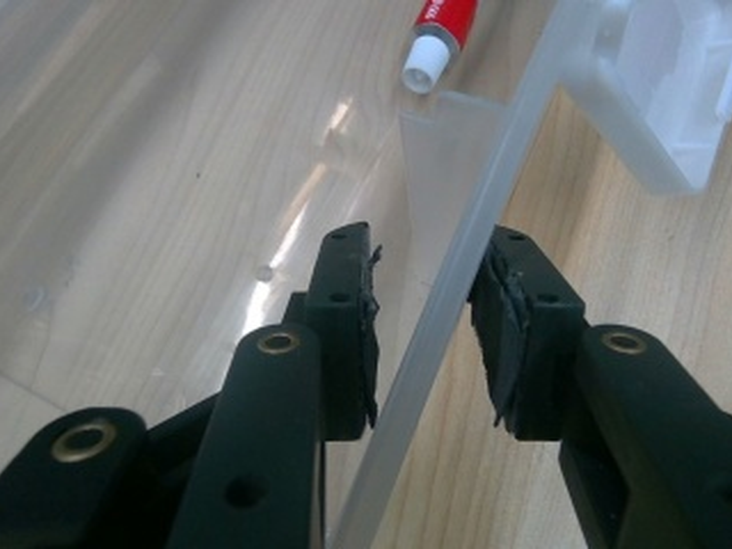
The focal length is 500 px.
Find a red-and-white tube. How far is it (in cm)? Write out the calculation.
Position in the image: (433, 35)
Edge pixels: (417, 37), (459, 51)
Apparent size = √((459 − 417)² + (51 − 37)²) = 44 px
Real size ≈ 1.7 cm
Distance = focal length × real size ÷ apparent size = 500 × 1.7 ÷ 44 = 19.3 cm
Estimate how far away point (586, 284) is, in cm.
17.0
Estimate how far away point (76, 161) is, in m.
0.205
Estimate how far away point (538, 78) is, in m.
0.087
